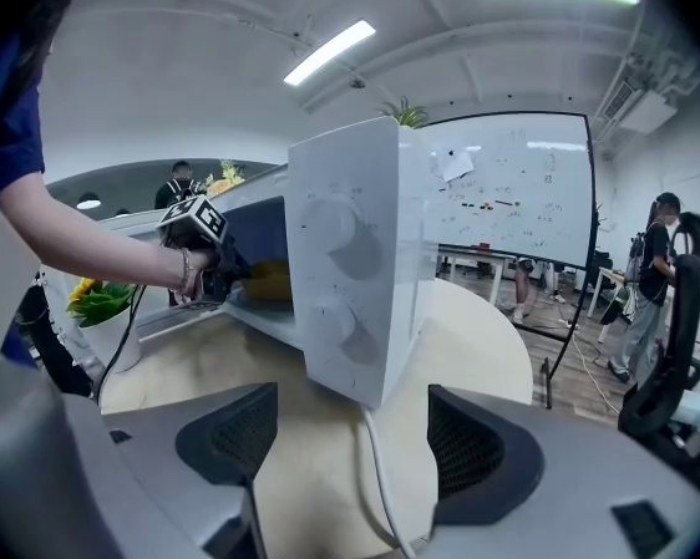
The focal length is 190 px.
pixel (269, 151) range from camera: 281.9 centimetres
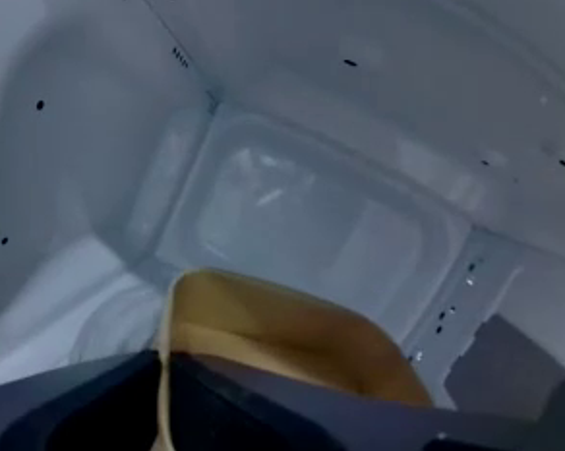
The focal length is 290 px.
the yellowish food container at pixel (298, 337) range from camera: 18.8 centimetres
